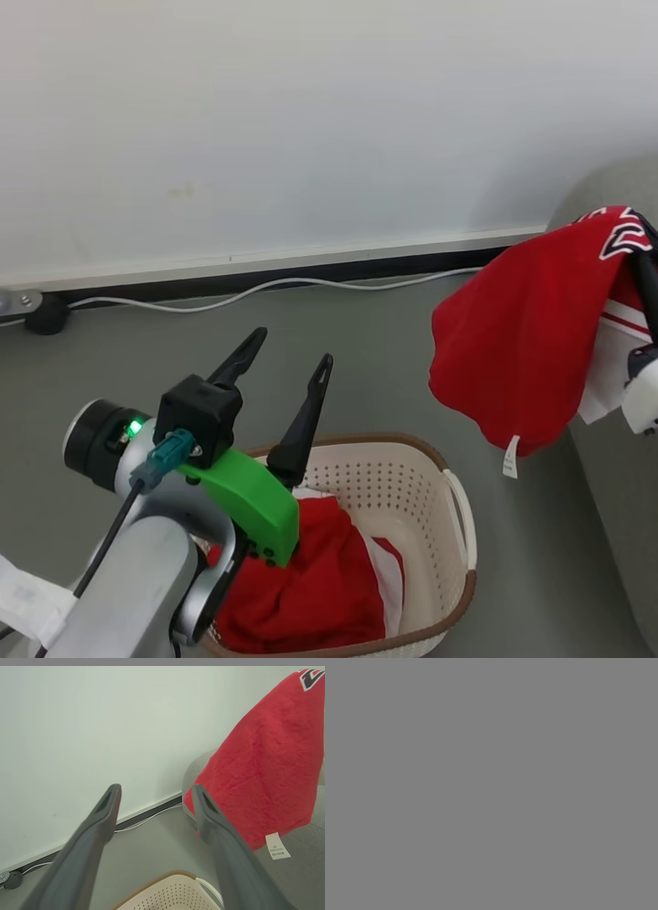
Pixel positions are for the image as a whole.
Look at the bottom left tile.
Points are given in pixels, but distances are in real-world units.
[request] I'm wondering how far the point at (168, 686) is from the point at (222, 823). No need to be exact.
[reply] Approx. 623 millimeters
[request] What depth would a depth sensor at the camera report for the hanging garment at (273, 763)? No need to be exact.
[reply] Approx. 184 millimeters
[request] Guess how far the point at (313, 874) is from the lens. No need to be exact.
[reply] Approx. 356 millimeters
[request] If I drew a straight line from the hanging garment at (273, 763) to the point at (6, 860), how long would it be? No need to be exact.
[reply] Approx. 771 millimeters
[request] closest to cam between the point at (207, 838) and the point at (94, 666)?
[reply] The point at (207, 838)
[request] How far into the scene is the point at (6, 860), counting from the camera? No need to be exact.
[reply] Approx. 543 millimeters
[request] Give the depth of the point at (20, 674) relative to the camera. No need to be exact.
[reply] Approx. 367 millimeters
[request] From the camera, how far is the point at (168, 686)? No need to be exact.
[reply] Approx. 591 millimeters
